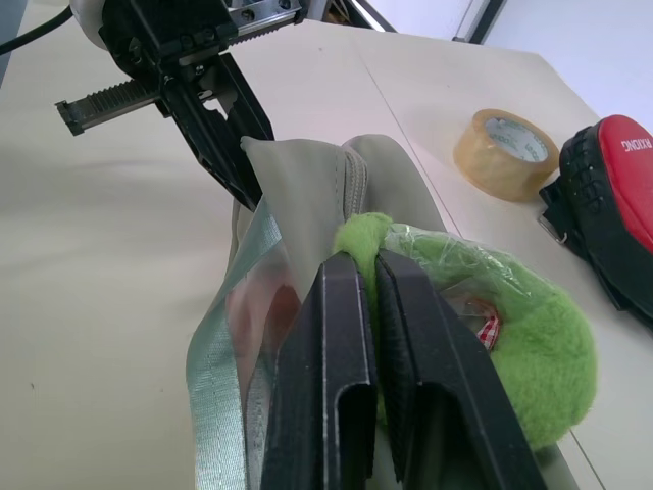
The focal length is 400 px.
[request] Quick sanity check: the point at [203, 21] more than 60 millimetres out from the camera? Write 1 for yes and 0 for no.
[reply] 1
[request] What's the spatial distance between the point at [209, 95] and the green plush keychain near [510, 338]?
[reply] 166 millimetres
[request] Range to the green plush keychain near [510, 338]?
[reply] 93 millimetres
